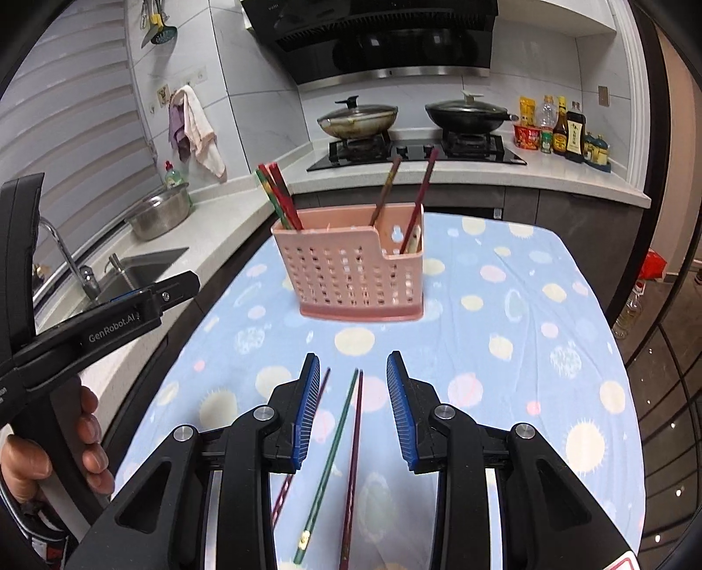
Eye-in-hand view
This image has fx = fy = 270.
point (276, 334) camera distance ... 38.6 centimetres
point (323, 444) camera distance ... 25.5 centimetres
point (171, 411) camera distance ... 29.8 centimetres
point (217, 386) camera distance ... 32.7 centimetres
point (265, 88) camera distance ... 81.1 centimetres
point (295, 269) camera distance ... 35.7 centimetres
